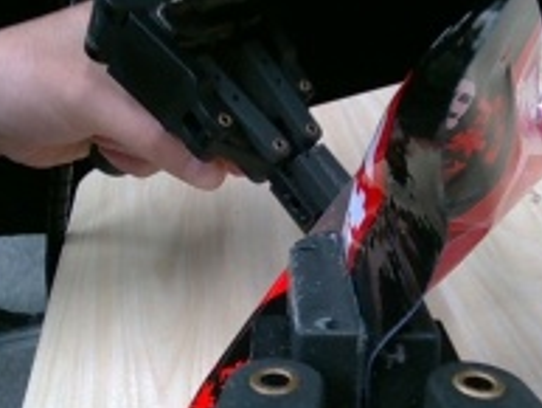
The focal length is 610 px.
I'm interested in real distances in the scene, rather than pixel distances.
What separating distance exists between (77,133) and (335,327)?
213 mm

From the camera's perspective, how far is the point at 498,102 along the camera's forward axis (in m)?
0.09

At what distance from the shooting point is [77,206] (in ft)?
1.31

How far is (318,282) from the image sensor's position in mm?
90

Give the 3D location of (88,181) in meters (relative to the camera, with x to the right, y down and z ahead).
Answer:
(-0.125, -0.015, 0.424)

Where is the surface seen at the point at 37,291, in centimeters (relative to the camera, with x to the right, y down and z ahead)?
(-50.3, 18.9, 131.6)

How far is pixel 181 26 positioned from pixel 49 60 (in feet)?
0.23

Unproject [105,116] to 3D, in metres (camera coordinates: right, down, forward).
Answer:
(-0.067, -0.035, 0.251)

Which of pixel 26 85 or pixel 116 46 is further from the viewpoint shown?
pixel 26 85

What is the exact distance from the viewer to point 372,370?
0.08 m

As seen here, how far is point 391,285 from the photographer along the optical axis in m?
0.09

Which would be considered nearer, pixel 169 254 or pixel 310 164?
pixel 310 164

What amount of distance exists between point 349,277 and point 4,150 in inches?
9.68

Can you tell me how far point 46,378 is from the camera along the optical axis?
28.5 centimetres

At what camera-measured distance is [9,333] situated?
4.098ft

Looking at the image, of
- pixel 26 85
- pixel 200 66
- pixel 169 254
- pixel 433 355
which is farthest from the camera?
pixel 169 254

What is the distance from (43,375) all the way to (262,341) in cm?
23.2

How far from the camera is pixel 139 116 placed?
0.807 feet

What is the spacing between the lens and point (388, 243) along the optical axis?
0.09m

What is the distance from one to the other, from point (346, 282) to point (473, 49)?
0.122ft

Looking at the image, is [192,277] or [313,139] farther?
[192,277]

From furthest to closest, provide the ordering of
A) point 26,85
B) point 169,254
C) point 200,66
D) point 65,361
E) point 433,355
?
point 169,254 → point 65,361 → point 26,85 → point 200,66 → point 433,355

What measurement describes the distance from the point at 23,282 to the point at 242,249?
3.814 ft
